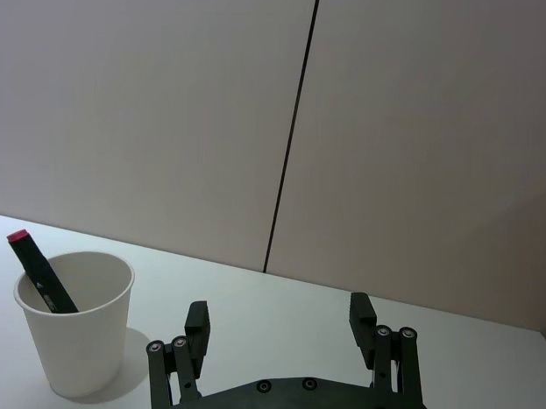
| pixel (50, 128) z-depth | 19 inches |
| farther-by pixel (266, 267) vs pixel (523, 200) | 4 inches |
| pixel (163, 271) z distance from camera | 19 inches |
| camera-to-pixel (307, 105) distance | 16 inches |
| depth reading for pixel (428, 149) | 16 inches |
| pixel (530, 296) distance to camera | 19 inches |
